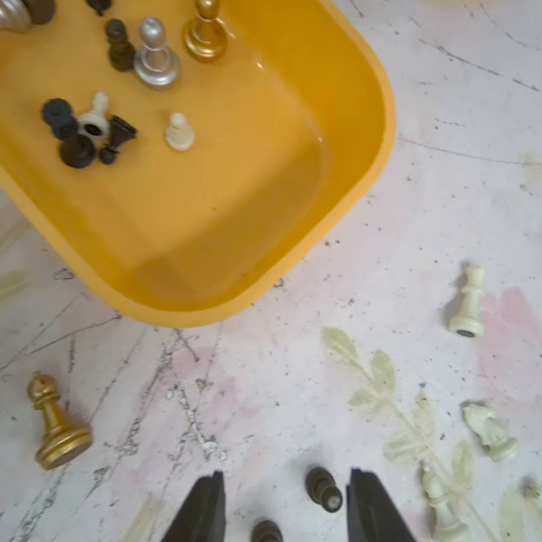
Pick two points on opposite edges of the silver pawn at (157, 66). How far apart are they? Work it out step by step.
Physical size ≈ 3.3 cm
Opposite edges: (139, 28), (167, 88)
Size in pixels = √((167 − 139)² + (88 − 28)²) = 66 px
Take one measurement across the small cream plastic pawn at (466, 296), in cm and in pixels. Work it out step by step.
Physical size ≈ 4.2 cm
Opposite edges: (466, 265), (466, 337)
Size in pixels = 337 − 265 = 72 px
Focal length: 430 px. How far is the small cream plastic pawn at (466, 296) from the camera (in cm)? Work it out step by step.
Distance from the camera = focal length × physical size ÷ size in pixels = 430 × 4.2 ÷ 72 = 25.1 cm
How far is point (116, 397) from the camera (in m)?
0.221
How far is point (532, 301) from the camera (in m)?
0.274
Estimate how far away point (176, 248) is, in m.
0.238
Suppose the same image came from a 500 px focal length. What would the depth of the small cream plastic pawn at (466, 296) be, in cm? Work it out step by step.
Distance from the camera = focal length × physical size ÷ size in pixels = 500 × 4.2 ÷ 72 = 29.2 cm
